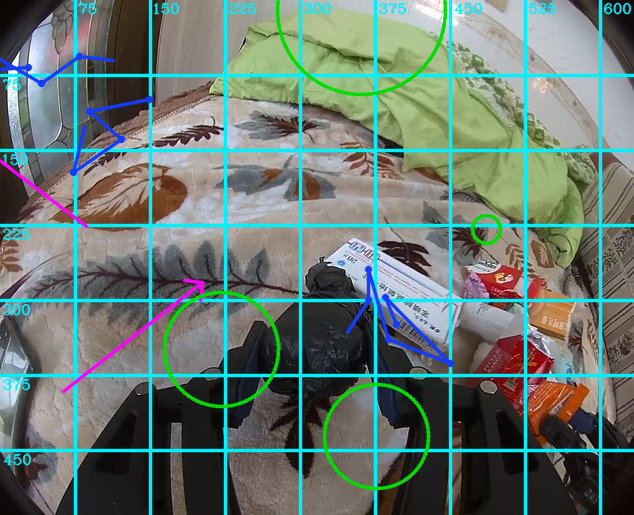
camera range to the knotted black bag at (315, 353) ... 8.5 cm
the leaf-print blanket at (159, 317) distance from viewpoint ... 13.0 cm
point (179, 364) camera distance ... 11.6 cm
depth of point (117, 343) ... 10.7 cm
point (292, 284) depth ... 17.8 cm
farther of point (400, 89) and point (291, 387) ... Point (400, 89)
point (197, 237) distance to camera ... 16.9 cm
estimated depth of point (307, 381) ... 8.3 cm
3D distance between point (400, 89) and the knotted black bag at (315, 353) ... 47.3 cm
